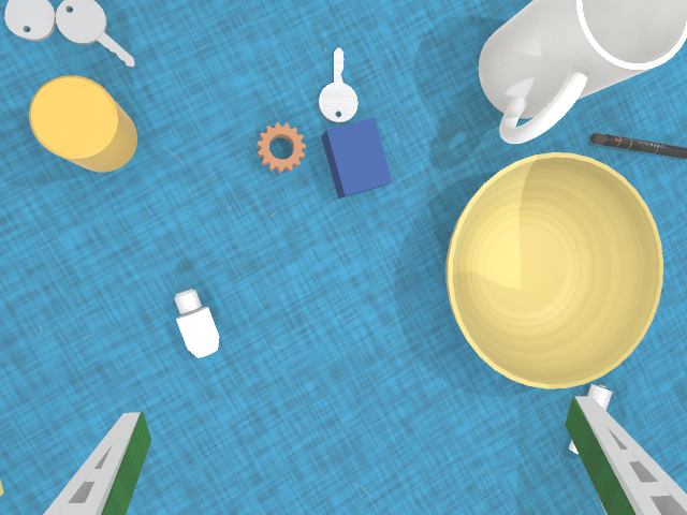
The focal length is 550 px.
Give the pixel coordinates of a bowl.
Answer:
[555,270]

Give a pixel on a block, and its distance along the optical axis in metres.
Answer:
(355, 158), 0.339 metres

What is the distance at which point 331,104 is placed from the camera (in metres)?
0.36

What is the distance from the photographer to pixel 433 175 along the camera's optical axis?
373mm

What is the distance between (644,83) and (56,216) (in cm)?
41.2

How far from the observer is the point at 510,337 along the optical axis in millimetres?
375

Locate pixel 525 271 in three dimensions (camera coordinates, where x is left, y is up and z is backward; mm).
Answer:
(-127, -10, -384)

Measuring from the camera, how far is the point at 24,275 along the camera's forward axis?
0.33 m

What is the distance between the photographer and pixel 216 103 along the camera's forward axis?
34.5cm

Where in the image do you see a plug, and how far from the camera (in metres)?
(196, 324), 0.327 metres

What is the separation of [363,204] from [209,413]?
0.550 ft

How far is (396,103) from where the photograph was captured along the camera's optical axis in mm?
367

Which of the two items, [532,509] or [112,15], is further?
[532,509]

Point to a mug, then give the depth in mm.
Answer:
(569, 50), 285 mm

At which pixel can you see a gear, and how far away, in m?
(283, 134), 0.342 m

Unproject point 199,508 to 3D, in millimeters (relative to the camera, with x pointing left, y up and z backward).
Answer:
(92, -160, -351)

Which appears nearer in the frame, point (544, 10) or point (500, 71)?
point (544, 10)

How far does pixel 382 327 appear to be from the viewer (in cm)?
37.0

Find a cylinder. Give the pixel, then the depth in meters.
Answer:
[83, 123], 0.277 meters

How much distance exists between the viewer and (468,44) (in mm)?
375

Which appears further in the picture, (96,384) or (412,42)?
(412,42)

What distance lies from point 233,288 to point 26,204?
13.1cm

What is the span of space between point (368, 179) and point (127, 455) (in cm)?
24.3
